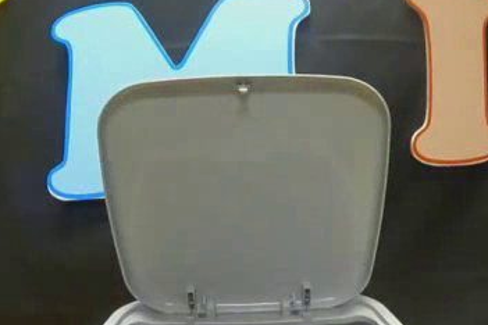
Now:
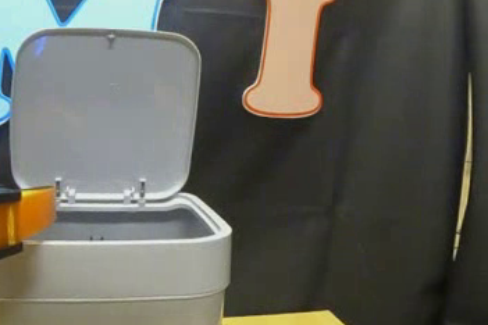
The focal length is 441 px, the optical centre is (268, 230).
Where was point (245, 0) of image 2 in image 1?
[396, 21]
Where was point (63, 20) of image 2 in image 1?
[176, 62]
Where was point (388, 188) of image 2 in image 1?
out of view
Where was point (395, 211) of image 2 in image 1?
out of view
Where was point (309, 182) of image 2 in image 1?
out of view
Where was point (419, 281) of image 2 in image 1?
out of view
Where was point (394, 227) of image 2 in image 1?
out of view
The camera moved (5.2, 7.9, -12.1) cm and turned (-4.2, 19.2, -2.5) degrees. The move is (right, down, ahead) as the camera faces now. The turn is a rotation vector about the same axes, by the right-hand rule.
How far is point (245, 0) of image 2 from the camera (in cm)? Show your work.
In image 1: (396, 21)
Lens distortion: too large to triangulate
Depth ≈ 62.7 cm
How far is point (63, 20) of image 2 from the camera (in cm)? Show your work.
In image 1: (176, 62)
Lens distortion: too large to triangulate
Depth ≈ 53.7 cm
